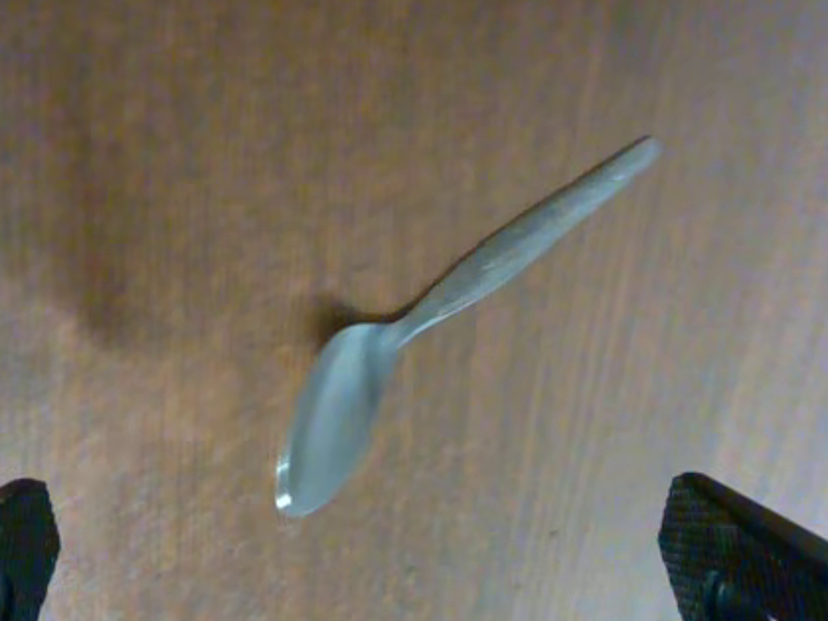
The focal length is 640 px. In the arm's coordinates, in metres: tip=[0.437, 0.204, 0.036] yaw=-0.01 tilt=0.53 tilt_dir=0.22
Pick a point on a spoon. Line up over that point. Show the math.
Spoon: at (336, 404)
Where the gripper would land: (248, 381)
Error right in the image: about 0.019 m
Error up in the image: about -0.009 m
Image right, in the arm's axes = (cos(yaw), sin(yaw)) = (cos(-0.01), sin(-0.01)) = (1.000, -0.010)
Image up, in the arm's axes = (-sin(yaw), cos(yaw)) = (0.010, 1.000)
Move = error right * image right + error up * image up = 0.019 * (1.000, -0.010) + (-0.009) * (0.010, 1.000) = (0.019, -0.009) m
Target = tip + move = (0.437, 0.204) + (0.019, -0.009) = (0.456, 0.195) m
Distance to move = sqrt(0.019^2 + (-0.009)^2) = 0.021 m
Lined up before the move (within 0.02 m)? 0.021 >= 0.02, so no
